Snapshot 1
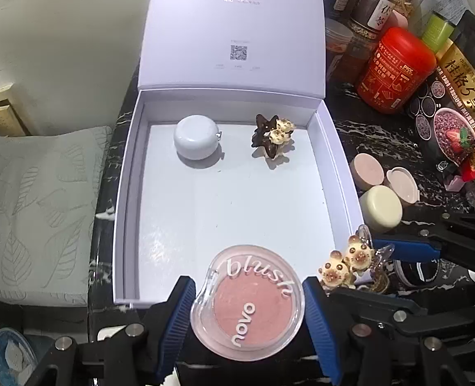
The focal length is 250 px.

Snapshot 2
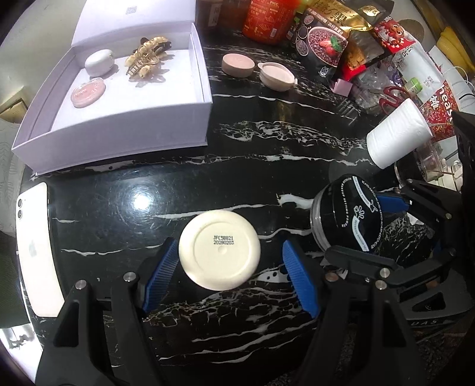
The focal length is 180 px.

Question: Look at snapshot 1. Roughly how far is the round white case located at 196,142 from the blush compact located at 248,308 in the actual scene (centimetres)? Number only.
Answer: 19.1

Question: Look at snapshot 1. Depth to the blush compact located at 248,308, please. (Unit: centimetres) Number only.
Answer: 10.5

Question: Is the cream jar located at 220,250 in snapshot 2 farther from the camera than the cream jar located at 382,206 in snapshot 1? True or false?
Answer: false

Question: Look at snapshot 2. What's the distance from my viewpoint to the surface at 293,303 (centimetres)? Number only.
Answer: 15.1

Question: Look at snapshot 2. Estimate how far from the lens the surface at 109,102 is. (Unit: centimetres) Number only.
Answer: 17.6

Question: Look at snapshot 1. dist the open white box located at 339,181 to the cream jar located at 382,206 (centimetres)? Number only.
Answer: 5.7

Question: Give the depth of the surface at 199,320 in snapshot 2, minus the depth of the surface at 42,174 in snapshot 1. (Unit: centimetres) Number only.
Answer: -41.2

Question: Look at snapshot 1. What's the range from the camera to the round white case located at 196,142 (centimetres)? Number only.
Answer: 25.7

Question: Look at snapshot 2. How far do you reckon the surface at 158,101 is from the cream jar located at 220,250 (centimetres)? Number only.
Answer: 18.6

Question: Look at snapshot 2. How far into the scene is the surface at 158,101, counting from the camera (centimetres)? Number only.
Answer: 19.1

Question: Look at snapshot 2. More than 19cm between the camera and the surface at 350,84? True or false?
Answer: true

